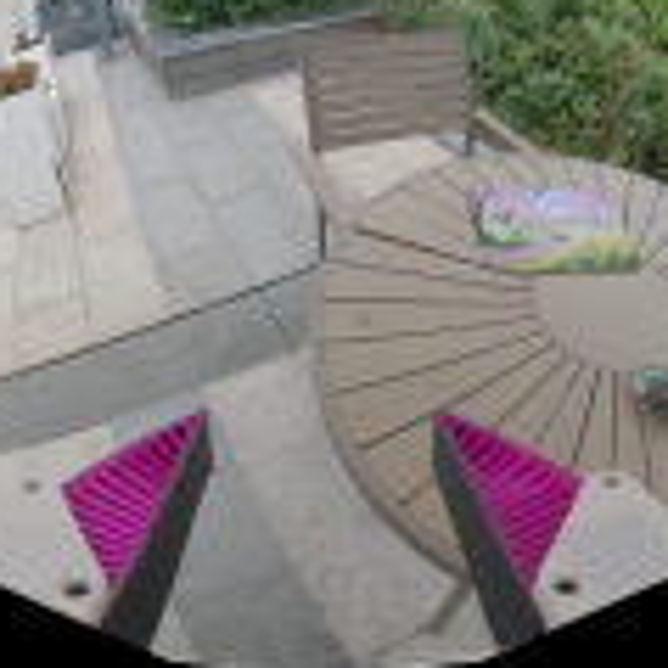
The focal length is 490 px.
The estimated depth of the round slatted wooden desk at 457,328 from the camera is 617 mm.
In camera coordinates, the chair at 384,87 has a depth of 1222 mm.
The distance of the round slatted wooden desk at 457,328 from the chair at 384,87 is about 900 mm.
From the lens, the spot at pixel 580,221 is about 749 mm away.
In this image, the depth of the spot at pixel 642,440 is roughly 487 mm.
